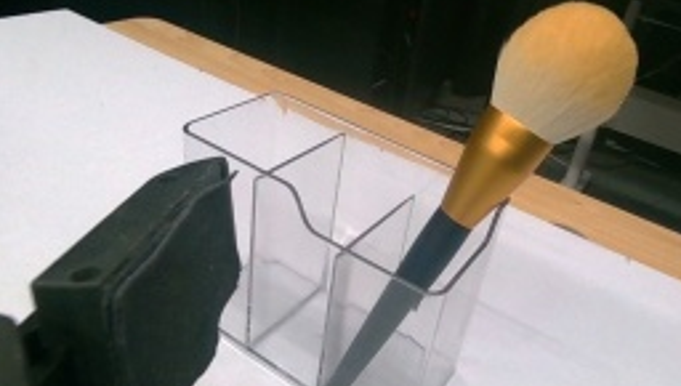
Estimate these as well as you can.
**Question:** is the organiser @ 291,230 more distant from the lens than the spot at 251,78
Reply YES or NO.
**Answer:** NO

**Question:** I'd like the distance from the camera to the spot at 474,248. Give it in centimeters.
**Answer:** 23.9 cm, roughly.

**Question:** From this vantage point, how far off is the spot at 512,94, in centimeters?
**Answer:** That's 20.7 cm.

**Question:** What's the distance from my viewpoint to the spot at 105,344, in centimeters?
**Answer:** The depth is 6.7 cm.

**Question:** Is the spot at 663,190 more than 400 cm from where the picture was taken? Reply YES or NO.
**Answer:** NO

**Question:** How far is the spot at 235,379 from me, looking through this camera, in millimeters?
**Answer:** Approximately 273 mm.

